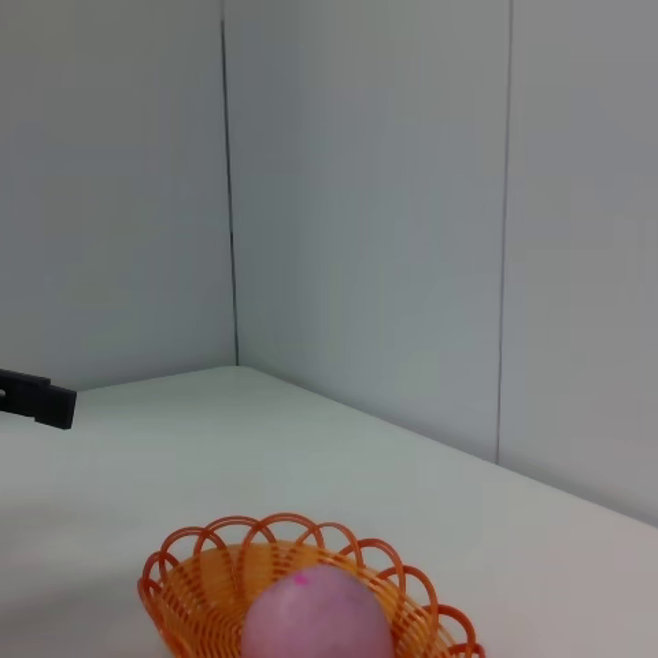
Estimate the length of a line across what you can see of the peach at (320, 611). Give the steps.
Physical size ~ 5.7 cm
Edge pixels: (248, 611), (383, 611)
Size in the image = 383 - 248 = 135 px
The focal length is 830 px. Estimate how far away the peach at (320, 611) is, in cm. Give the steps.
Depth = focal length * physical size / size in the image = 830 * 5.7 / 135 = 35.0 cm
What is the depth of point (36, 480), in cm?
64.5
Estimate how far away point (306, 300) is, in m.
0.838
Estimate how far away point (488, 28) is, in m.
0.581
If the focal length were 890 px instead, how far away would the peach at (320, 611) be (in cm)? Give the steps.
Depth = focal length * physical size / size in the image = 890 * 5.7 / 135 = 37.6 cm
